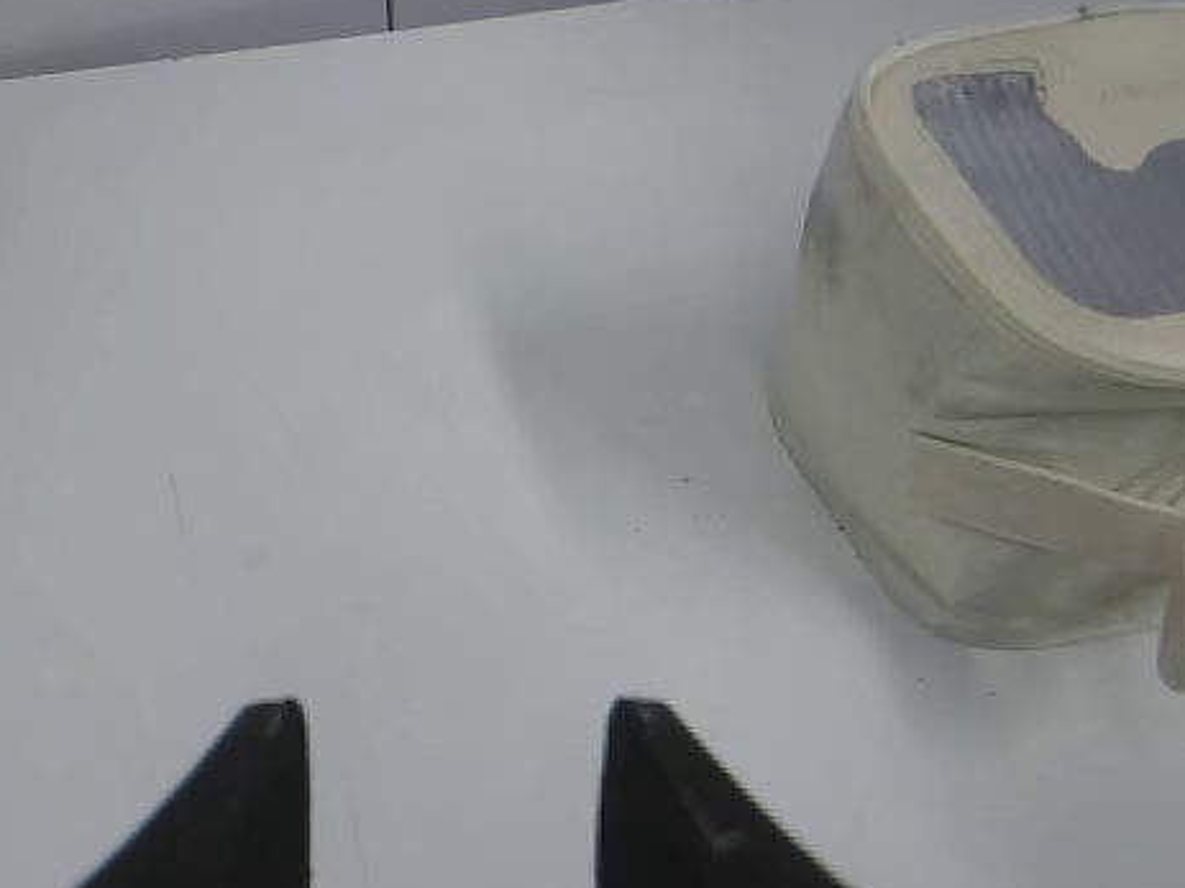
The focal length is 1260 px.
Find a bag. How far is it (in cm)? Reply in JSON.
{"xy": [999, 369], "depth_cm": 34.7}
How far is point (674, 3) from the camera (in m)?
0.707
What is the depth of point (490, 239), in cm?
57.6
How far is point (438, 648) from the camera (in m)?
0.429
